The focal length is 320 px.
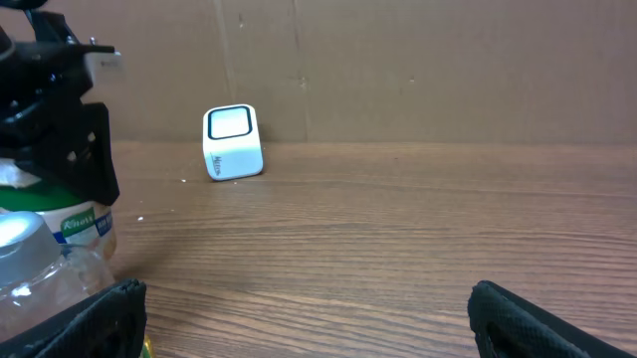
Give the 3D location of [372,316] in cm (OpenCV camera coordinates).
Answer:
(5.0, 12.2, 28.3)

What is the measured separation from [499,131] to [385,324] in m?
0.435

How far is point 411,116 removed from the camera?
0.578 metres

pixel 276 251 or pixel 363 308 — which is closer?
pixel 363 308

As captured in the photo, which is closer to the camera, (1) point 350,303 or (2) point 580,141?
(1) point 350,303

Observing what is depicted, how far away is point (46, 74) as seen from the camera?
20.8 cm

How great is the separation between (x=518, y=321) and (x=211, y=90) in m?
0.652

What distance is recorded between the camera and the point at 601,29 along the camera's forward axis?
0.459 metres

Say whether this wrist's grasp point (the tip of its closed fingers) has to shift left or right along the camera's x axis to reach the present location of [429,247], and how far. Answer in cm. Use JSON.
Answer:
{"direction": "right", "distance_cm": 12.5}

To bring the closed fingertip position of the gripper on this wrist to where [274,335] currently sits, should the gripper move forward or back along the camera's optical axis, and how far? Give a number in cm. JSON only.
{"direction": "forward", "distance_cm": 17.9}

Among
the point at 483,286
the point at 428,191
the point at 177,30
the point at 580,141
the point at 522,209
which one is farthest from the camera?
the point at 177,30

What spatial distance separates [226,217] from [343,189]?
0.169m

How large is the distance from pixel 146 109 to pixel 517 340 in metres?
0.765

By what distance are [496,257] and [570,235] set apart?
97mm

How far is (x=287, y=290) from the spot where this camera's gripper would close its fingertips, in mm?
235

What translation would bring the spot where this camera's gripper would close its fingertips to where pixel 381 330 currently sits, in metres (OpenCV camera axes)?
(0.056, 0.093, 0.175)

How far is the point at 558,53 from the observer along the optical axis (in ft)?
1.588

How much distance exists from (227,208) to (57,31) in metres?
0.272

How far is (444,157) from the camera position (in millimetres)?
536

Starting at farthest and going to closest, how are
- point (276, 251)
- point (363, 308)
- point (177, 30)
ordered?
point (177, 30) → point (276, 251) → point (363, 308)

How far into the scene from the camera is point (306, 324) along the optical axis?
28.1 cm

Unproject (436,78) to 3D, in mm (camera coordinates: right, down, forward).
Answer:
(202, -167, 538)

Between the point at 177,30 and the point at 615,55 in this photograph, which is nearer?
the point at 615,55

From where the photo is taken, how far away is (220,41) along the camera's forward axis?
1.927ft

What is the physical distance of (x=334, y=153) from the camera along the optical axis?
1.911ft

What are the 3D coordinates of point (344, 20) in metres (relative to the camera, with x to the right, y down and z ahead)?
(0.048, -0.258, 0.527)

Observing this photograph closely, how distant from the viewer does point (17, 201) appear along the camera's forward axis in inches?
8.31
